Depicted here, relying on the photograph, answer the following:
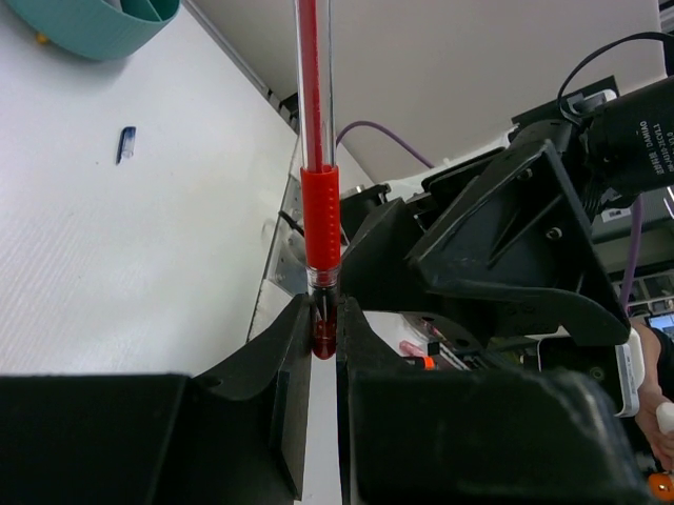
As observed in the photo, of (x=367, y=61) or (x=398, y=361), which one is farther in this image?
(x=367, y=61)

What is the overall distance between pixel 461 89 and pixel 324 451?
25.53 inches

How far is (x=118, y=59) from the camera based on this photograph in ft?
1.430

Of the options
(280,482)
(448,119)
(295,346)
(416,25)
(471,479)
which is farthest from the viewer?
(448,119)

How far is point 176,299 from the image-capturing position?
436mm

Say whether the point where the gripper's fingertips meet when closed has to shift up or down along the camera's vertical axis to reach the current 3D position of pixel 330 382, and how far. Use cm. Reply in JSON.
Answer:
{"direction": "down", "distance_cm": 17.2}

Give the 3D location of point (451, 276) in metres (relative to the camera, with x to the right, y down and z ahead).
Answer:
(0.038, 0.008, 0.141)

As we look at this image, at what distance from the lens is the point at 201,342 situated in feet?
1.466

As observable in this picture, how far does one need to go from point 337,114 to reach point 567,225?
2.315 feet

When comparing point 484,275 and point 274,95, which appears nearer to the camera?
point 484,275

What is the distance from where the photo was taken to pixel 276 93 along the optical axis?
2.581 ft

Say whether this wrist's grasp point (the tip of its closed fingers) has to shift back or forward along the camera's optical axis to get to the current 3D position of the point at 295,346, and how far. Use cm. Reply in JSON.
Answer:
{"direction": "back", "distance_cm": 5.2}

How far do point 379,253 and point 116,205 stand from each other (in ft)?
1.074

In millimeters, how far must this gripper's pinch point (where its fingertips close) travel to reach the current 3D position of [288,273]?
449

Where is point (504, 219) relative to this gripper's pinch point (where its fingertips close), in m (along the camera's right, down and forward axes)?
(0.072, -0.032, 0.014)

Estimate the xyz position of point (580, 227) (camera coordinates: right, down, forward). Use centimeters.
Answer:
(10.0, -1.0, 17.1)

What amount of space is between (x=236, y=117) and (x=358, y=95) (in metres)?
0.275

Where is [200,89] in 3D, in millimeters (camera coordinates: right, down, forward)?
(-192, -222, 560)

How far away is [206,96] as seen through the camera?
567 mm

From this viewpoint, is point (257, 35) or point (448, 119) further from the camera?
point (448, 119)

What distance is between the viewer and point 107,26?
1.220 ft

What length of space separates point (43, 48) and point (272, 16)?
386 mm

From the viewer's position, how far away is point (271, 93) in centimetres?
74.6

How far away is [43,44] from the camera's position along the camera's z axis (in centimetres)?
39.2

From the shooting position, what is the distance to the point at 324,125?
103 millimetres

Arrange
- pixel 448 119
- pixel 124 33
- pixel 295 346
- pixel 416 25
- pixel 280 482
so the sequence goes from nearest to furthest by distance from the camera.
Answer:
1. pixel 280 482
2. pixel 295 346
3. pixel 124 33
4. pixel 416 25
5. pixel 448 119

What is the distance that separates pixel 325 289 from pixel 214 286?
385 millimetres
